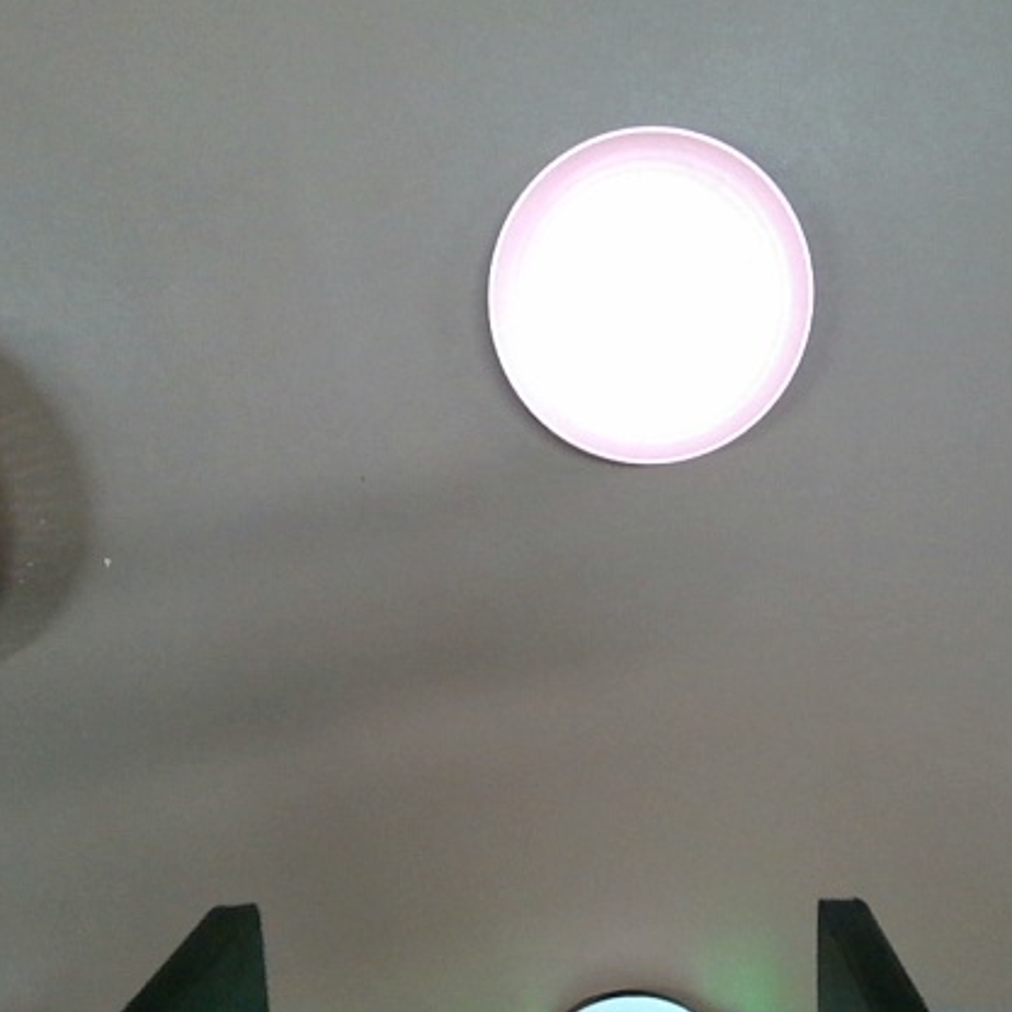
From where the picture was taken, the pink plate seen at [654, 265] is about 57.3 cm away.
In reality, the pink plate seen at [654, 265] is 19.6 cm wide.
